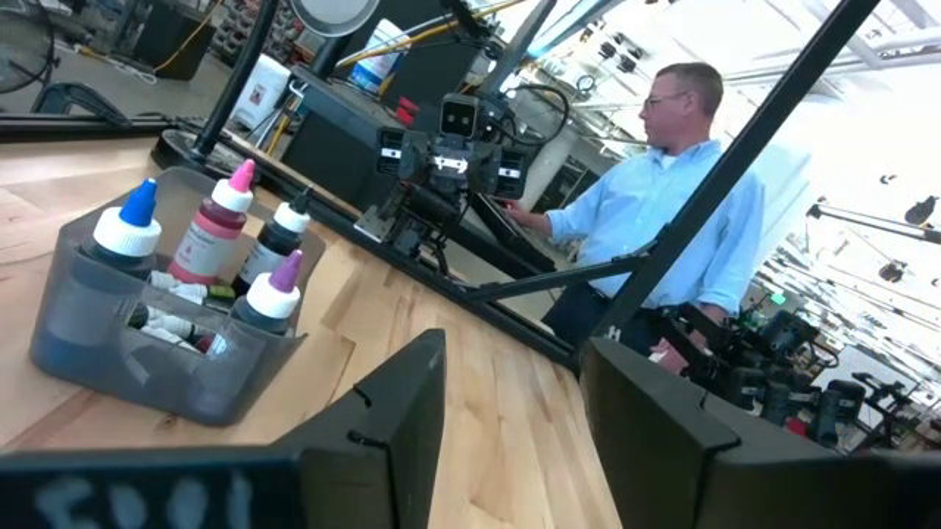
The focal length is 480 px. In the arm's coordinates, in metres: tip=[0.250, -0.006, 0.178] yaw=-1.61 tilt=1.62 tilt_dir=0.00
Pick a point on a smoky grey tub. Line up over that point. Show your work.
Smoky grey tub: at (102, 353)
Spot straight below the gripper: below the image
Offset right in the image ≈ -0.129 m
Offset up in the image ≈ 0.107 m
Image right, in the arm's axes = (cos(yaw), sin(yaw)) = (cos(-1.61), sin(-1.61)) = (-0.039, -0.999)
Image up, in the arm's axes = (-sin(yaw), cos(yaw)) = (0.999, -0.039)
Move = offset right × image right + offset up × image up = -0.129 × (-0.039, -0.999) + 0.107 × (0.999, -0.039) = (0.112, 0.125) m
Target = tip + move = (0.250, -0.006) + (0.112, 0.125) = (0.362, 0.119) m
Distance to move = √(0.112² + 0.125²) = 0.168 m
Lined up to begin with (within 0.02 m)? 0.168 ≥ 0.02, so no
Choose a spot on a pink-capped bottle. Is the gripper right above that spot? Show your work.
Pink-capped bottle: at (209, 240)
Spot straight below the gripper: below the image
Offset right in the image ≈ -0.123 m
Offset up in the image ≈ 0.146 m
Image right, in the arm's axes = (cos(yaw), sin(yaw)) = (cos(-1.61), sin(-1.61)) = (-0.039, -0.999)
Image up, in the arm's axes = (-sin(yaw), cos(yaw)) = (0.999, -0.039)
Move = offset right × image right + offset up × image up = -0.123 × (-0.039, -0.999) + 0.146 × (0.999, -0.039) = (0.151, 0.117) m
Target = tip + move = (0.250, -0.006) + (0.151, 0.117) = (0.401, 0.111) m
Distance to move = √(0.151² + 0.117²) = 0.191 m
Lined up (within 0.02 m)? 0.191 ≥ 0.02, so no
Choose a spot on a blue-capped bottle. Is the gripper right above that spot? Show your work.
Blue-capped bottle: at (127, 240)
Spot straight below the gripper: below the image
Offset right in the image ≈ -0.143 m
Offset up in the image ≈ 0.111 m
Image right, in the arm's axes = (cos(yaw), sin(yaw)) = (cos(-1.61), sin(-1.61)) = (-0.039, -0.999)
Image up, in the arm's axes = (-sin(yaw), cos(yaw)) = (0.999, -0.039)
Move = offset right × image right + offset up × image up = -0.143 × (-0.039, -0.999) + 0.111 × (0.999, -0.039) = (0.116, 0.139) m
Target = tip + move = (0.250, -0.006) + (0.116, 0.139) = (0.366, 0.133) m
Distance to move = √(0.116² + 0.139²) = 0.181 m
Lined up (within 0.02 m)? 0.181 ≥ 0.02, so no
